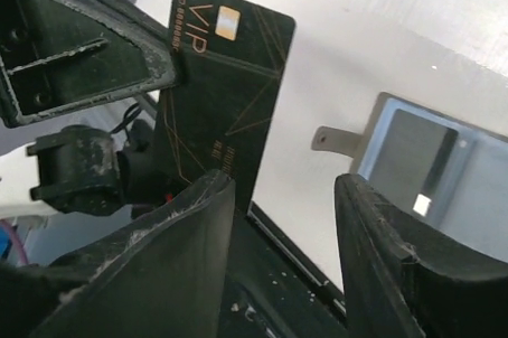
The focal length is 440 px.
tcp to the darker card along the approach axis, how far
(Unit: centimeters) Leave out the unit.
4.5

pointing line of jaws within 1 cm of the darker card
No.

